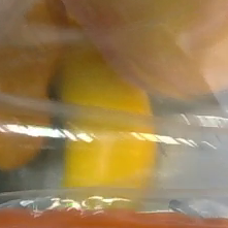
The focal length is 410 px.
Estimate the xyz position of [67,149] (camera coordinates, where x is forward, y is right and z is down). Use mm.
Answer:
(159, -18, 14)

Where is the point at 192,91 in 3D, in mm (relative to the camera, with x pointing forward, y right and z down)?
(168, 32, -9)

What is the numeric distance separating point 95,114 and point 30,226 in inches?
2.02

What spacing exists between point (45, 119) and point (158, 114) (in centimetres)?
4.6

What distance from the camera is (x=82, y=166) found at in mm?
157

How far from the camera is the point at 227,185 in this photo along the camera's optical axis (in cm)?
16.4

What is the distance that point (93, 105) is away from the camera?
0.530 ft

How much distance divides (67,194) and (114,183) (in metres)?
0.02

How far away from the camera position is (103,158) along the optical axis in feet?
0.52

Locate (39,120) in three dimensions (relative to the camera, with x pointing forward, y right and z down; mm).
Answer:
(161, -29, 3)

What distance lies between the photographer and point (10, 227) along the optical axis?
0.12m

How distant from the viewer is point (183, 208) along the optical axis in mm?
161

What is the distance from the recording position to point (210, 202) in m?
0.16

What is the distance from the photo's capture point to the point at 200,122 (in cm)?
17.1

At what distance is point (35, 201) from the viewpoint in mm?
157

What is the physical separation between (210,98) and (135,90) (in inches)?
1.31
